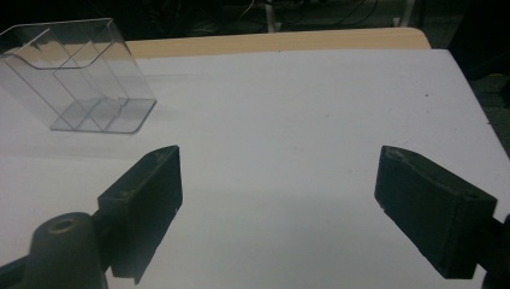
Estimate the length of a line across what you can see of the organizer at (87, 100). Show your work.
Actual span ≈ 12.2 cm
Edge pixels: (74, 22), (82, 130)
Span in the image = √((82 − 74)² + (130 − 22)²) = 108 px
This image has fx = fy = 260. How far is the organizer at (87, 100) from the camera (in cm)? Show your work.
Depth = focal length × actual span ÷ span in the image = 260 × 12.2 ÷ 108 = 29.4 cm
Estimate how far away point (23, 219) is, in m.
0.239
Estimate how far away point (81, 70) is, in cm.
23.4
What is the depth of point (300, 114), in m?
0.269
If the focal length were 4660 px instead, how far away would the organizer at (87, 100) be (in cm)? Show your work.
Depth = focal length × actual span ÷ span in the image = 4660 × 12.2 ÷ 108 = 526.4 cm
